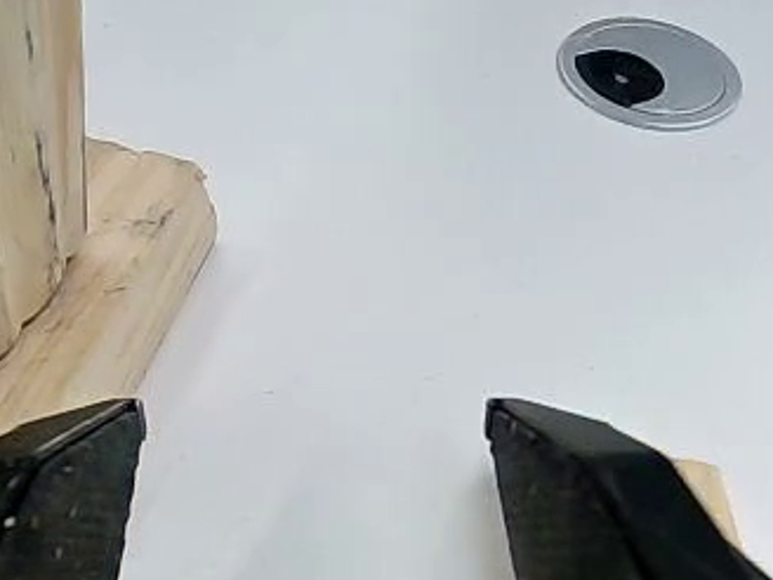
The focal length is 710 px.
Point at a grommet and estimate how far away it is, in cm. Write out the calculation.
Pixel: (649, 76)
Edge pixels: (560, 64), (740, 83)
Span in the image = sqrt((740 - 560)**2 + (83 - 64)**2) = 181 px
Real span ~ 6.0 cm
Depth = focal length * real span / span in the image = 710 * 6.0 / 181 = 23.5 cm
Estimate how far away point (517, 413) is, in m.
0.100
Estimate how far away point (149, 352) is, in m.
0.167
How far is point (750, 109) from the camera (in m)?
0.236
